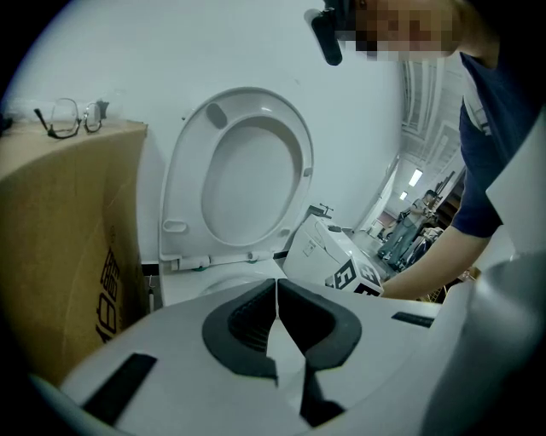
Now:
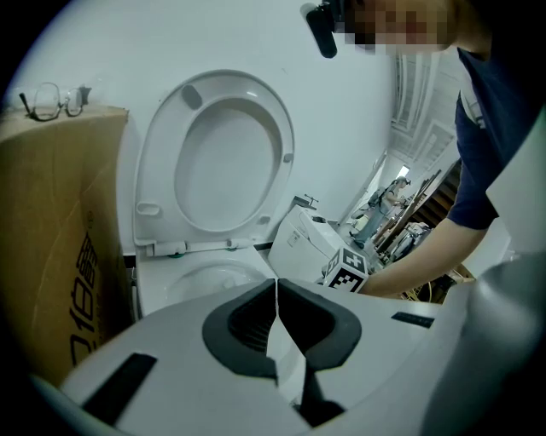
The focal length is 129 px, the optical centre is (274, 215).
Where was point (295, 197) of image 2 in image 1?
[310, 207]
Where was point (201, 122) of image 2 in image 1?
[226, 140]
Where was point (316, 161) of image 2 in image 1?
[330, 170]
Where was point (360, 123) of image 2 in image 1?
[372, 130]
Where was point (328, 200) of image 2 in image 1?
[343, 208]
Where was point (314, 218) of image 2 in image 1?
[330, 227]
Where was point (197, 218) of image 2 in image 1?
[221, 233]
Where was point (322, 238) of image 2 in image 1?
[337, 245]
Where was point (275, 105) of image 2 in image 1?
[295, 121]
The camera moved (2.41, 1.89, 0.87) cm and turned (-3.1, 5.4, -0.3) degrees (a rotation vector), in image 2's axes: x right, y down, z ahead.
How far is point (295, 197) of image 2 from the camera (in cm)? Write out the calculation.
Match in image 1: (310, 207)
Lens distortion: small
Corrected for the turn = (310, 207) rotated by (3.1, -5.4, 0.3) degrees = (297, 200)
Parallax in y = 200 - 197 = 3 px, too small to triangulate
Depth by eye ~ 94.2 cm
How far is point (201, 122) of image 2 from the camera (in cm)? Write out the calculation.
Match in image 1: (226, 140)
Lens distortion: too large to triangulate
Depth by eye ~ 17.5 cm
